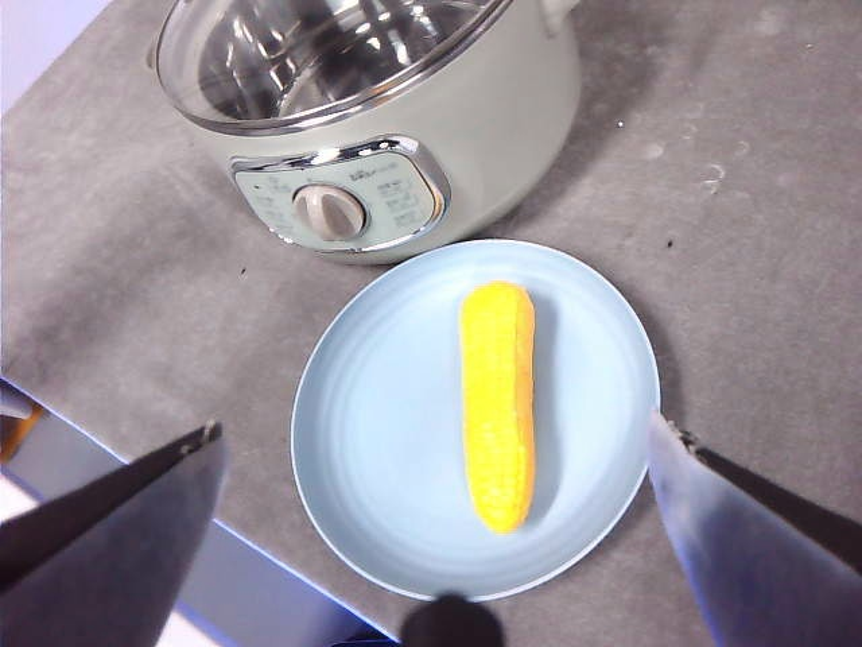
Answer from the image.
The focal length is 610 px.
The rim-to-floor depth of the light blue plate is 18 mm.
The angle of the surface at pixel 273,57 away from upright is 8 degrees.
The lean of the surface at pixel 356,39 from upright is 29 degrees.
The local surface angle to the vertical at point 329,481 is 56 degrees.
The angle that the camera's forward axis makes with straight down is 35 degrees.
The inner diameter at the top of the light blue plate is 194 mm.
